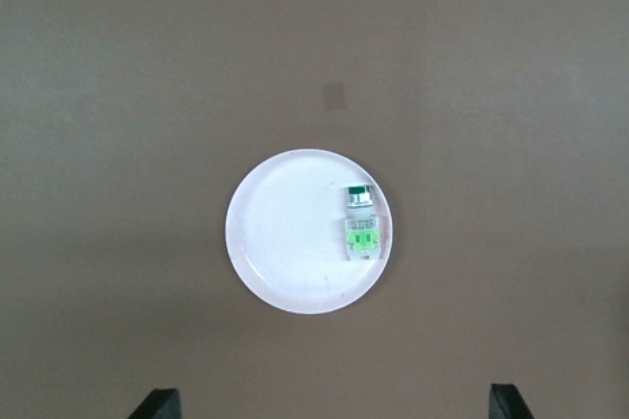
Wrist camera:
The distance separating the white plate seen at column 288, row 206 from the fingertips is 437 millimeters.
